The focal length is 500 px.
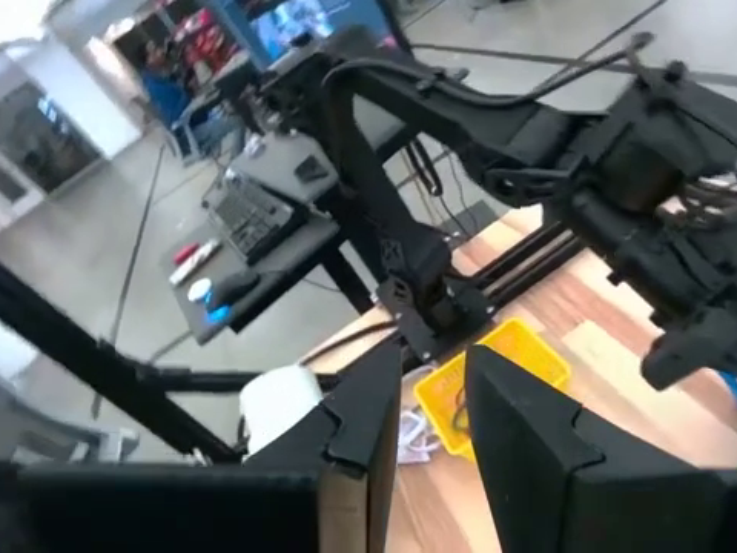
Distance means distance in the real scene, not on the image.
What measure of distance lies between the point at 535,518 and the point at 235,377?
0.582 meters

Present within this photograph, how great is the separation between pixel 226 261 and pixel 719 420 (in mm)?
951

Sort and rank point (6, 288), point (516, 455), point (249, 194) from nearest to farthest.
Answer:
point (516, 455) < point (6, 288) < point (249, 194)

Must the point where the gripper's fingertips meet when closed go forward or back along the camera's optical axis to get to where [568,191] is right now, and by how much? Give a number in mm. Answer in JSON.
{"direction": "forward", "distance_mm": 232}

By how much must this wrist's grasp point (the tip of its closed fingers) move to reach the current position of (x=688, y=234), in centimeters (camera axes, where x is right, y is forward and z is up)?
(20.2, 21.9, 4.7)

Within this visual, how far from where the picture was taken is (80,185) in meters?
5.496

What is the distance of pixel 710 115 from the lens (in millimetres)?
276

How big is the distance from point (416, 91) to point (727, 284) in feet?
0.864

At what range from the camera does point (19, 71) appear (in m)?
4.814

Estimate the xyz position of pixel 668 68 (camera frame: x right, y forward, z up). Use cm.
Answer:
(18.1, 29.3, 12.6)

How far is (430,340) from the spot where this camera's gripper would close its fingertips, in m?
0.583

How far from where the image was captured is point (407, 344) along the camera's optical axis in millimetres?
725

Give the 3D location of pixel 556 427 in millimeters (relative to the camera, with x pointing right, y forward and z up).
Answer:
(26, 67, -21)

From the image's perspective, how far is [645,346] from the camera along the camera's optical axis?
54.0 cm

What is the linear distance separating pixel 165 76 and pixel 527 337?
155.89 inches

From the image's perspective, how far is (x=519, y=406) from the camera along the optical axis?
73 millimetres

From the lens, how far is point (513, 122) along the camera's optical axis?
1.215ft

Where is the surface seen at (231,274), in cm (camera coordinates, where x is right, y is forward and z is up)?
(-28.9, 106.1, 0.5)

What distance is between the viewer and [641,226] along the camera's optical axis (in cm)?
33.6

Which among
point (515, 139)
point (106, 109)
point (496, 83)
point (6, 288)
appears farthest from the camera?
point (106, 109)

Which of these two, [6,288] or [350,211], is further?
[350,211]

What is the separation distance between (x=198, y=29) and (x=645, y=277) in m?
4.234

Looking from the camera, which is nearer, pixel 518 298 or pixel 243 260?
pixel 518 298

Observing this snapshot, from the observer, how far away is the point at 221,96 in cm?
332.5

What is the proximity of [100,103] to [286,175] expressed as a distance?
16.302ft

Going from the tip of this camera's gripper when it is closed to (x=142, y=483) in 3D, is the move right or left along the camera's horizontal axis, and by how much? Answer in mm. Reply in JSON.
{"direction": "left", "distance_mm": 30}

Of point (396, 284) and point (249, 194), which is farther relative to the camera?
point (249, 194)
